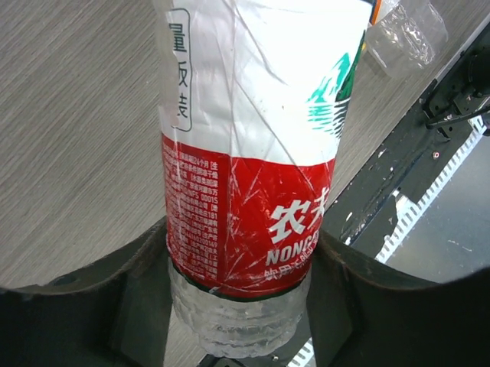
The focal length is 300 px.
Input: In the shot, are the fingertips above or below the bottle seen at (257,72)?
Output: below
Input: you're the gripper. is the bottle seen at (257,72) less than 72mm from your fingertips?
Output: no
